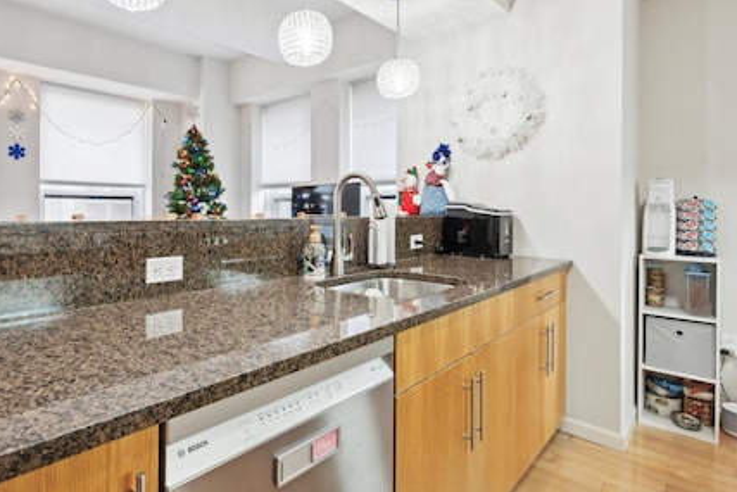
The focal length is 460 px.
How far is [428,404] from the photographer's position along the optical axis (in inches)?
50.8

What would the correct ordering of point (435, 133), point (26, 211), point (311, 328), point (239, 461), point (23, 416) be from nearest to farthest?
point (23, 416) → point (239, 461) → point (311, 328) → point (435, 133) → point (26, 211)

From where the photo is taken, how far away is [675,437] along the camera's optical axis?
8.54 feet

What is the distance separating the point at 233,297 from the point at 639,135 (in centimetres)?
261

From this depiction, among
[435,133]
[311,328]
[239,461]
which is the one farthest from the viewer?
[435,133]

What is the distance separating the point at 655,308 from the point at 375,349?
85.6 inches

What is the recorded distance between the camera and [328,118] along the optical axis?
4173mm

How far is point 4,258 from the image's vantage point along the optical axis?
0.94 metres

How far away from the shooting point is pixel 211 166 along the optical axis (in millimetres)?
3573

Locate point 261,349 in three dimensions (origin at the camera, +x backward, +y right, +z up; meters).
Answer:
(-0.87, -0.21, -0.20)

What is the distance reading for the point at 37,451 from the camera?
0.49m

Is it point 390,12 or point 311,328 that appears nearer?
point 311,328

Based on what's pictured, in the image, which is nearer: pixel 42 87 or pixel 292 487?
pixel 292 487

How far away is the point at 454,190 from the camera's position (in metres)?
2.86

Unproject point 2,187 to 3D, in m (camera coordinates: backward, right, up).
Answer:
(-3.45, -3.12, 0.49)

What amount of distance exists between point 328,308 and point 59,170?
12.9ft

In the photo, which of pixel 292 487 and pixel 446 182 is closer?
pixel 292 487

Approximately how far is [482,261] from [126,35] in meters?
3.85

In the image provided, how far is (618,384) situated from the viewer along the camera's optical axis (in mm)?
2457

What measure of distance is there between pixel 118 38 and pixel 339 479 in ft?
14.7

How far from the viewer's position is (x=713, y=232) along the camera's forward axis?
8.77 feet

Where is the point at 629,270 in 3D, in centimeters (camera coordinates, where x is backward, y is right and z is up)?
(-256, 127, -11)

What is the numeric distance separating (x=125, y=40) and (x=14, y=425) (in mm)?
4530
